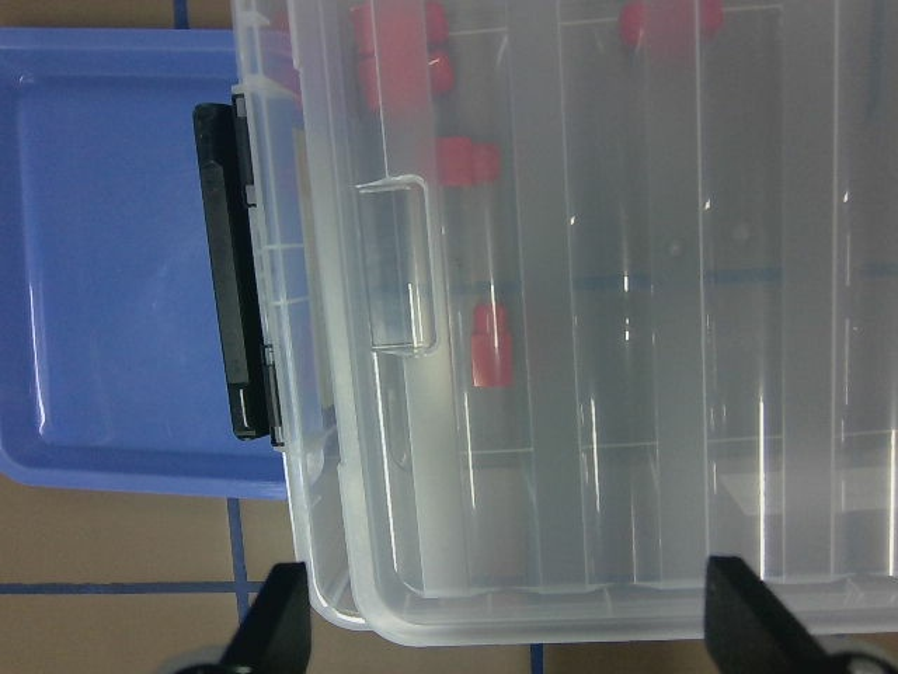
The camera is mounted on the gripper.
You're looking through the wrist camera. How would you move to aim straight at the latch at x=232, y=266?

Approximately 0.128 meters to the left and 0.075 meters up.

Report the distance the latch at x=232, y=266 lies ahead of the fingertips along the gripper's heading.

0.185 meters along the approach axis.

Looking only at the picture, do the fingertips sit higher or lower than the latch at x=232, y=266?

The fingertips are lower in the picture.

